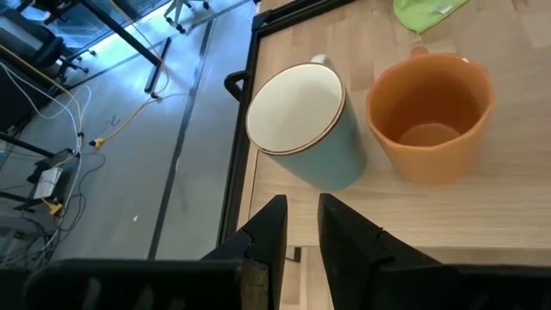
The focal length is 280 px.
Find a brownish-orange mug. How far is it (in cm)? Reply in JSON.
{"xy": [431, 98], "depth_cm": 25.7}
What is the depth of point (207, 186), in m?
1.790
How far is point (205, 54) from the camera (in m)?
2.532
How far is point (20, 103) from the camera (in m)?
3.420
